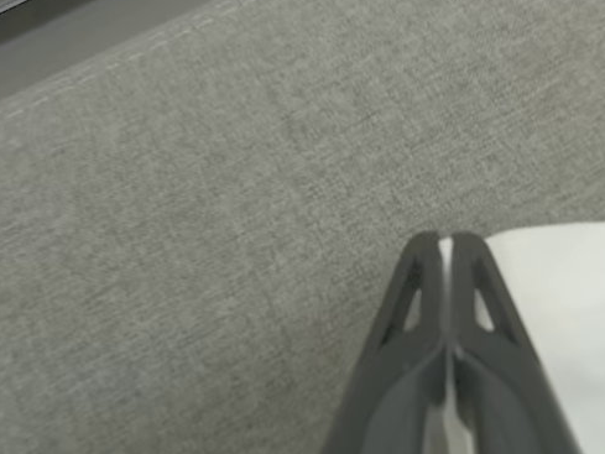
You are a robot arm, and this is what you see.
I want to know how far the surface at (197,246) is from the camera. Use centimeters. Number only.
13.9
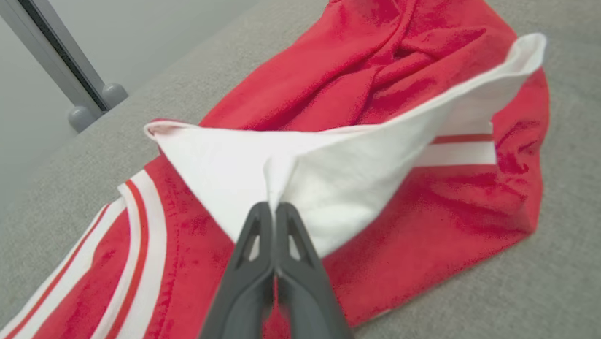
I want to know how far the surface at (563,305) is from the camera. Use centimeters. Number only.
14.7
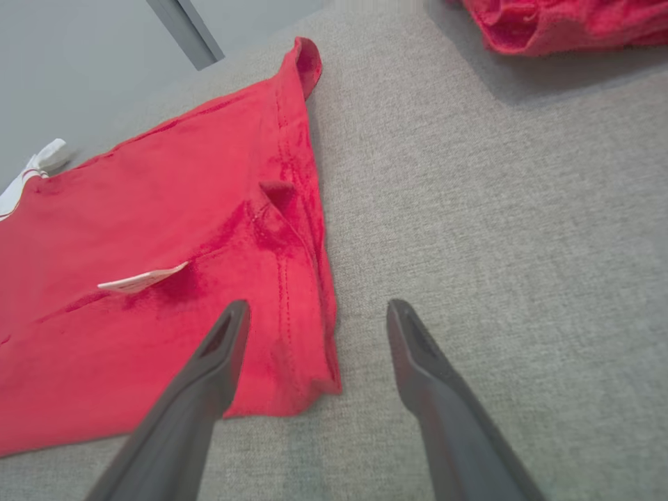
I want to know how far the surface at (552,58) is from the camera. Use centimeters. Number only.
16.9
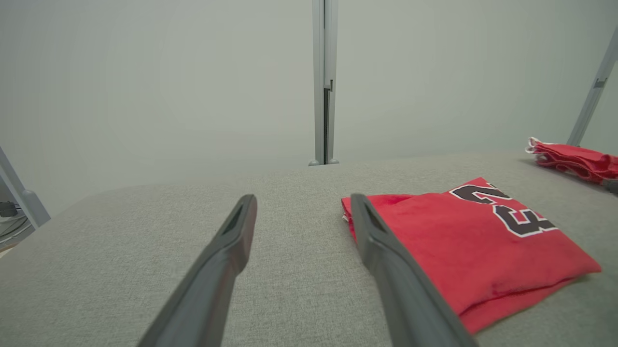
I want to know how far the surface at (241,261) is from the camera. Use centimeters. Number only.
8.2
